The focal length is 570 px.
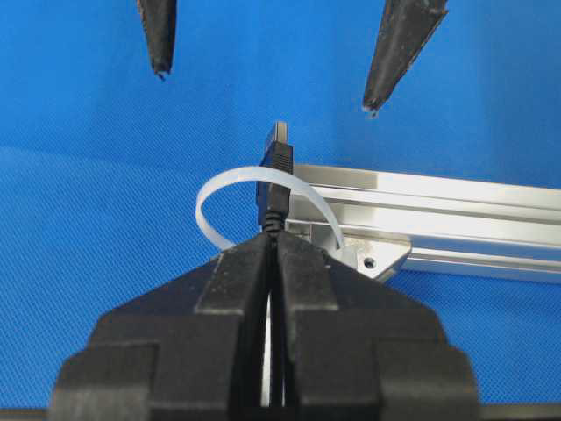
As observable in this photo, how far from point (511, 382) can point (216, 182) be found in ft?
0.456

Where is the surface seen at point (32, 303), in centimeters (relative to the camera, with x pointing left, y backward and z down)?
(9.3, -21.8, 3.3)

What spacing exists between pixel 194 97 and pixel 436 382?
23.7cm

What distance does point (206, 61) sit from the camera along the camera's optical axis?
1.003ft

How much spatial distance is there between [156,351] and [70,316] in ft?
0.490

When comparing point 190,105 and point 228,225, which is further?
point 190,105

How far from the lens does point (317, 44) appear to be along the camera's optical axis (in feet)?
1.056

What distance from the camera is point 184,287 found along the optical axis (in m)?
0.106

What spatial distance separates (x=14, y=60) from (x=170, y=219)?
0.132 metres

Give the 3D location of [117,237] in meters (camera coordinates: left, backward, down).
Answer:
(0.067, -0.238, 0.008)

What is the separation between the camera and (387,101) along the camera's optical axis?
298mm

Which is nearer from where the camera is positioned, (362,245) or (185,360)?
(185,360)

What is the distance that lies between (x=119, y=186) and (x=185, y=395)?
189 millimetres

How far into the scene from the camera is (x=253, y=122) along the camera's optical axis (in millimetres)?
282

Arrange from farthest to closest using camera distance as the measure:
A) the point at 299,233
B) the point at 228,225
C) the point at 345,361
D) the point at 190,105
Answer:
the point at 190,105, the point at 228,225, the point at 299,233, the point at 345,361

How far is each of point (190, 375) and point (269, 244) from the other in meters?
0.066

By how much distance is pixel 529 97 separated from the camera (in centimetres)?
30.9

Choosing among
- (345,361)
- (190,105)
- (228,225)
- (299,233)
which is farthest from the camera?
(190,105)

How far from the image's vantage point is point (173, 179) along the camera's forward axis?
0.258 metres

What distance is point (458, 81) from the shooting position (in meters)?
0.313

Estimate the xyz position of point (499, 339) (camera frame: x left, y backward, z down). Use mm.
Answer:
(-87, -224, 48)

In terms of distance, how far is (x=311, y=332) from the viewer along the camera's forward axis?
0.283 ft

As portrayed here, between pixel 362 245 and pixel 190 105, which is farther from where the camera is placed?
pixel 190 105
